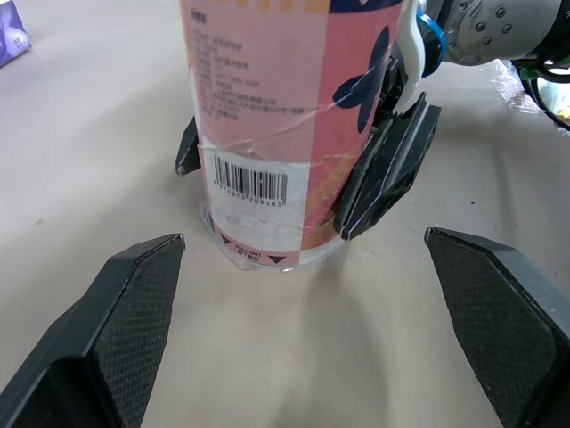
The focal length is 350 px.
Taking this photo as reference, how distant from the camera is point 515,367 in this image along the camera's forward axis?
6.3 centimetres

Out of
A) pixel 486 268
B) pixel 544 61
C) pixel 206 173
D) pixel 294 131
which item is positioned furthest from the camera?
pixel 544 61

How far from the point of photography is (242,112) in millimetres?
90

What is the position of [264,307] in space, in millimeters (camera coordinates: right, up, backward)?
(-8, -33, -126)

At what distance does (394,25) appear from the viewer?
8.6cm

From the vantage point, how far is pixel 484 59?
0.724 ft

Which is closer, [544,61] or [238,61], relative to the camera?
[238,61]

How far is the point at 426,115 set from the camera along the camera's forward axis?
0.434 feet

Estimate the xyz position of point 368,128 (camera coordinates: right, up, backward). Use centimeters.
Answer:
(2.6, 2.7, -11.0)

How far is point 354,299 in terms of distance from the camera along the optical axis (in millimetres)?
130

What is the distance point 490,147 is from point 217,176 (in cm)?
19.2

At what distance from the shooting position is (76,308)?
0.209 feet

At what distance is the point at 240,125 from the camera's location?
9.3 cm

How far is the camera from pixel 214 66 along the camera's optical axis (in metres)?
0.085

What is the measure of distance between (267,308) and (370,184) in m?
0.057

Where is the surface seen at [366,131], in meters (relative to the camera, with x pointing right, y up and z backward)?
(0.025, 0.025, -0.108)

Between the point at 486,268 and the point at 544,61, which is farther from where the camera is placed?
the point at 544,61

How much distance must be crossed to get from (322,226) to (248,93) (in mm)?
57

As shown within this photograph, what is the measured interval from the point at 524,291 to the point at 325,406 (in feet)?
0.216

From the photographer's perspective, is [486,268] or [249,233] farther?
[249,233]

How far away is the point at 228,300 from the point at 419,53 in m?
0.115

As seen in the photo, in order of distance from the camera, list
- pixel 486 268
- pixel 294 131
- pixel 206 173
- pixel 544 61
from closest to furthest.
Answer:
pixel 486 268, pixel 294 131, pixel 206 173, pixel 544 61

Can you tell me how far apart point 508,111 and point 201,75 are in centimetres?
26.9
